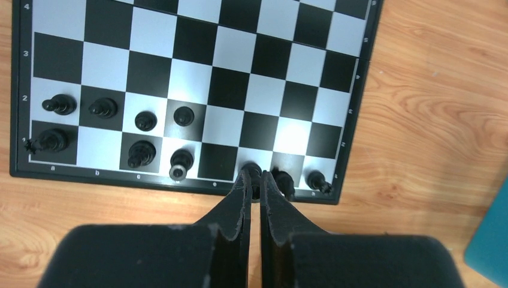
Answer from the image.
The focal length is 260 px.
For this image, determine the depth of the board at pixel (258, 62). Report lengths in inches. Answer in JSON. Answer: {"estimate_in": 8.5}
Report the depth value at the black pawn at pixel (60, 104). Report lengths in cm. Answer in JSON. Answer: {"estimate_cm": 18.5}
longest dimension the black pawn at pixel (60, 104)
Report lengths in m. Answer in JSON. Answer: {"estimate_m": 0.023}
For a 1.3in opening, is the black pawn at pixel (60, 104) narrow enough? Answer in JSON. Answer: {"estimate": true}
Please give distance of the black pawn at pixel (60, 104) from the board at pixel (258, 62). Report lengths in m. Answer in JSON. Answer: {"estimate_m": 0.152}
